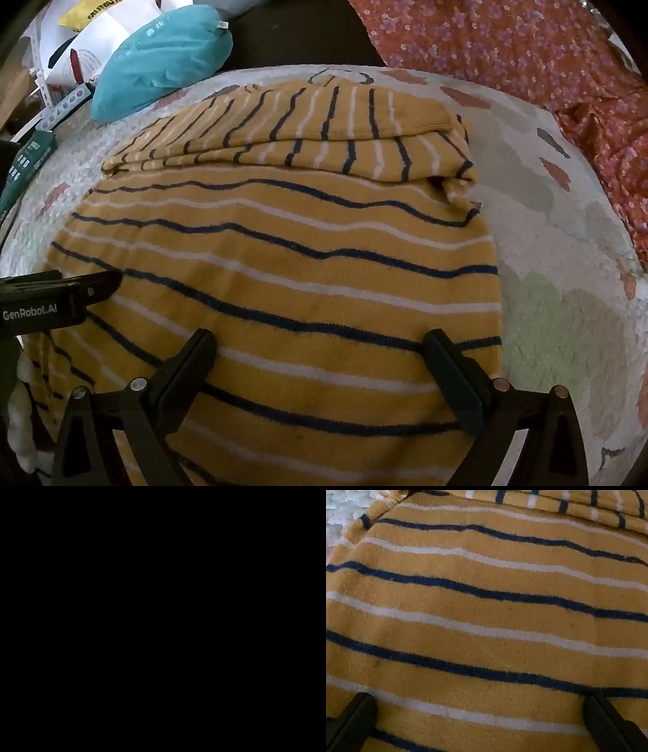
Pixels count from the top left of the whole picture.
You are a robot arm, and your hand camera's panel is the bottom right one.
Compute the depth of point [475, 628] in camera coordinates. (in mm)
115 millimeters
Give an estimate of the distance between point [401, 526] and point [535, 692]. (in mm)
122 millimeters
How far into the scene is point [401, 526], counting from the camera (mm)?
138 millimeters
